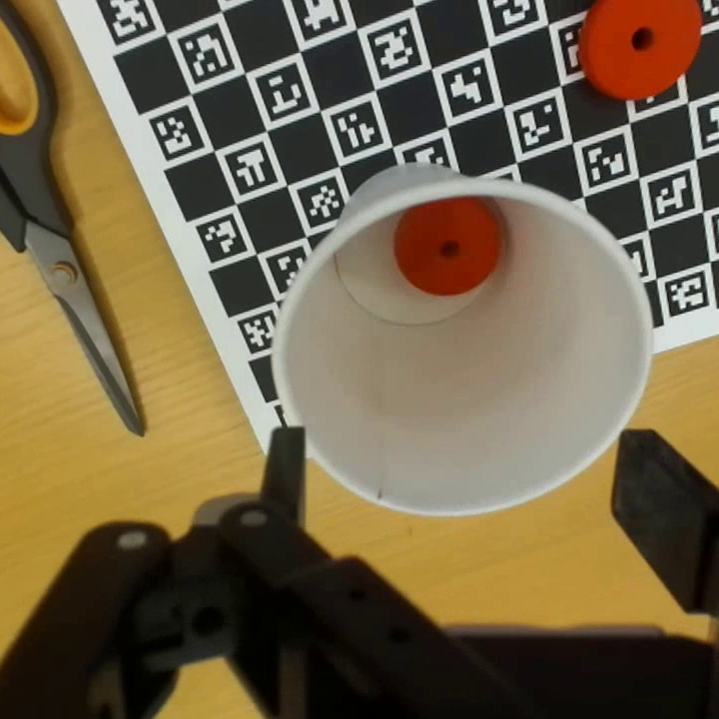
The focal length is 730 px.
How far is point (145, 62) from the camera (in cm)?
24.7
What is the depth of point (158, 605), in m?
0.108
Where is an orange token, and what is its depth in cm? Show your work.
Location: (425, 261)
Edges: (393, 246), (500, 246)
Span in the image = 500 - 393 = 107 px
Physical span ≈ 3.7 cm
Distance = focal length · physical span / span in the image = 730 · 3.7 / 107 = 25.2 cm
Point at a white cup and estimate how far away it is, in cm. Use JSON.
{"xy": [476, 400], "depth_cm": 22.6}
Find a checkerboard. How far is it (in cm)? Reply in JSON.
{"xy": [206, 181], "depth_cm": 26.4}
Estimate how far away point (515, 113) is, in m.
0.253
